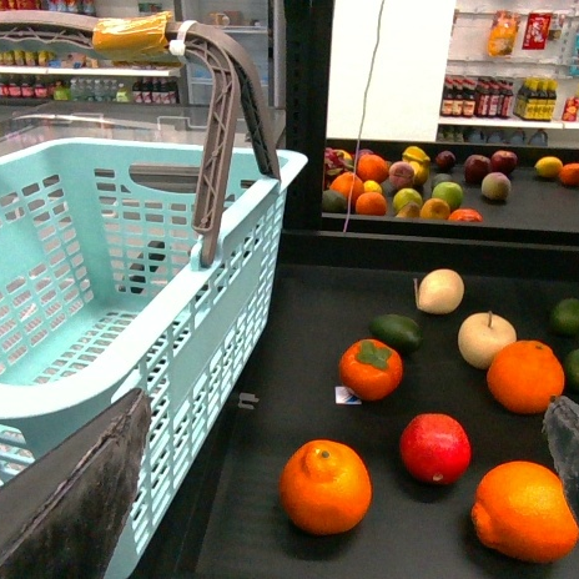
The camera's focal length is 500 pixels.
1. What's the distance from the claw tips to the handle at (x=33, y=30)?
The separation between the fingertips and the handle at (x=33, y=30) measures 12 in.
